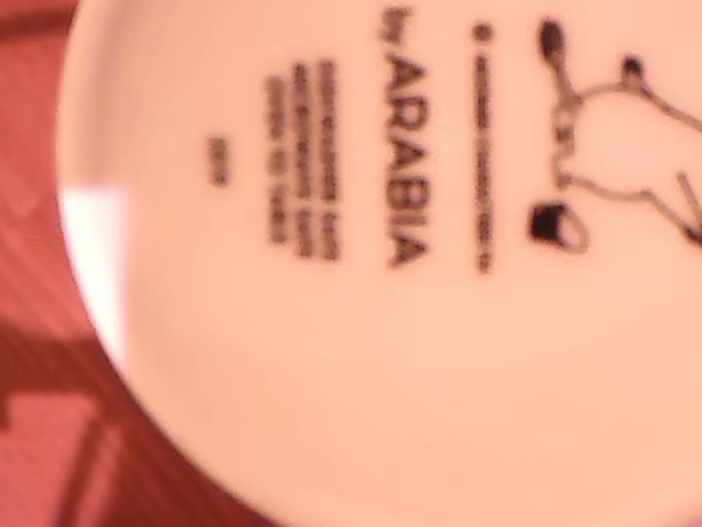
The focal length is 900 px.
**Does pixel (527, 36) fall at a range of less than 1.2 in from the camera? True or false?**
false

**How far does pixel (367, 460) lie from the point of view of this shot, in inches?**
3.0 in

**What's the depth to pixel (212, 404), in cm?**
7.7 cm

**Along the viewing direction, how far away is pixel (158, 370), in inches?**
3.1 in

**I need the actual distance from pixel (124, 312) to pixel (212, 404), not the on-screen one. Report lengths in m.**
0.011 m

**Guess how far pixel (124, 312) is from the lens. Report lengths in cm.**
7.8 cm

